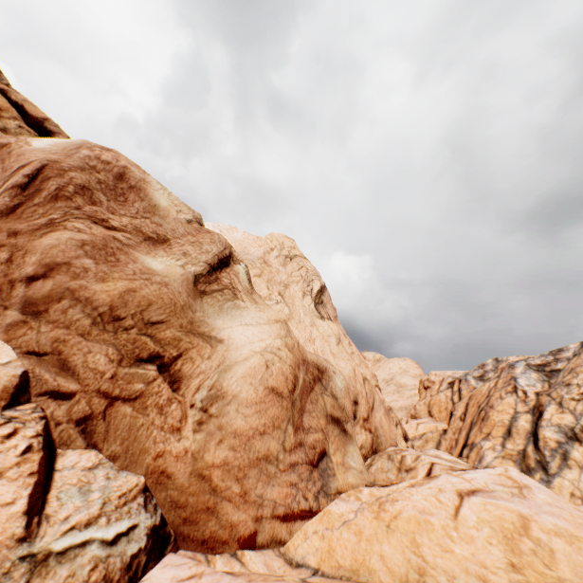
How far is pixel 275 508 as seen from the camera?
917 centimetres

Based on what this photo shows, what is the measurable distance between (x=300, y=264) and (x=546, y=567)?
17012 mm

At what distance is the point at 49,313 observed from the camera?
866 centimetres

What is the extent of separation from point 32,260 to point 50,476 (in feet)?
19.5

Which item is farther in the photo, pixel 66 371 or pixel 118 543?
pixel 66 371

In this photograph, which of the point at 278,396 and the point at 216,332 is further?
the point at 216,332

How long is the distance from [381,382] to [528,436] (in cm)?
3685

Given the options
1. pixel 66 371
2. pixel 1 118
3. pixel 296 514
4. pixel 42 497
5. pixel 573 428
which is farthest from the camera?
pixel 1 118

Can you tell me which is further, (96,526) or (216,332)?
(216,332)

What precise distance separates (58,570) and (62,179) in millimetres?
10768

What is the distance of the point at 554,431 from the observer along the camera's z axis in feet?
55.0

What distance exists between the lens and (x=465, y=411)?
27.8m

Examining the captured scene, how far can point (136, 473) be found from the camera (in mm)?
8233

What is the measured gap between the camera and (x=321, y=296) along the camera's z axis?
2068cm

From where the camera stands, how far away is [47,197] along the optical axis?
10116 mm

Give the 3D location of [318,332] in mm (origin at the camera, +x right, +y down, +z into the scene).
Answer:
(1622, 2386, 17787)

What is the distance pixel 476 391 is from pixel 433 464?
2177 centimetres

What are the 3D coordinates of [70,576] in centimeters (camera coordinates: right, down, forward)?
(-415, 537, 583)

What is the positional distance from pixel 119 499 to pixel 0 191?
10100mm

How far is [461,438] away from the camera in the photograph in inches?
978

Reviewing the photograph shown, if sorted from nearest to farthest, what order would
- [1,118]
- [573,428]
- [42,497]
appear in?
[42,497]
[573,428]
[1,118]

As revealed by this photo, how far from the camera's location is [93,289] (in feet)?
30.5

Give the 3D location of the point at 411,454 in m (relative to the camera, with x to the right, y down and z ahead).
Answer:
(4.80, 6.49, 12.08)
